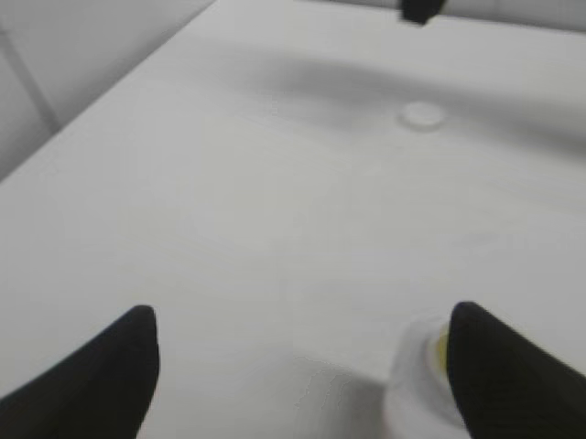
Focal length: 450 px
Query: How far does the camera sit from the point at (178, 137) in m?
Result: 0.471 metres
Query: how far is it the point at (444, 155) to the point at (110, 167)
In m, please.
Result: 0.324 metres
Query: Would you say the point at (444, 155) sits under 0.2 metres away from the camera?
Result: no
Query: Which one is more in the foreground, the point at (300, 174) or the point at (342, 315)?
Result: the point at (342, 315)
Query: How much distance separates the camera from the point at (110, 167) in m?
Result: 0.435 metres
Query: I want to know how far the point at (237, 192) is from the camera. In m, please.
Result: 0.408 metres
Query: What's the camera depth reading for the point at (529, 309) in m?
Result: 0.316 metres
